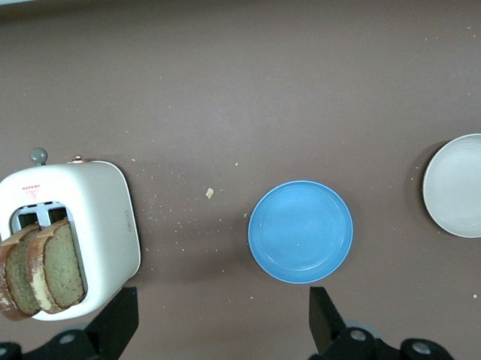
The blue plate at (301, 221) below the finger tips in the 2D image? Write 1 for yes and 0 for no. 0.
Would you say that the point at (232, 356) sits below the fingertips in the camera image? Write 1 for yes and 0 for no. 1.
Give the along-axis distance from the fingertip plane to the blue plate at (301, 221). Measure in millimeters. 398 millimeters forward.
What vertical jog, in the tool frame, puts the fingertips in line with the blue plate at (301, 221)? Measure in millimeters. Go 47 millimeters down.
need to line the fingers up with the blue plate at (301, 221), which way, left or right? right
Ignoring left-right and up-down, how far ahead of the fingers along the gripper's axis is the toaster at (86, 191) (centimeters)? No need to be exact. About 25 centimeters along the axis.
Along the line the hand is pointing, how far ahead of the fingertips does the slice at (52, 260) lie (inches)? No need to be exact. Looks like 7 inches.
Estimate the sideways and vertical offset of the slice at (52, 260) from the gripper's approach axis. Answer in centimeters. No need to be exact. You'd move 22 centimeters left and 5 centimeters down.
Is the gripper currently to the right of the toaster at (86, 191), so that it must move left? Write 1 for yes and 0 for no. 1
